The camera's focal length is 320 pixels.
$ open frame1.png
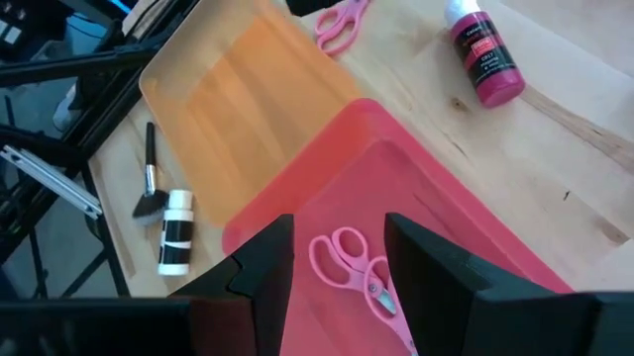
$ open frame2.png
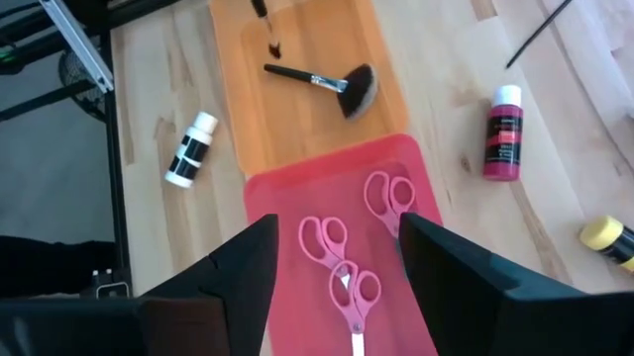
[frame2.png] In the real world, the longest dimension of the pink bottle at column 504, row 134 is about ten centimetres.
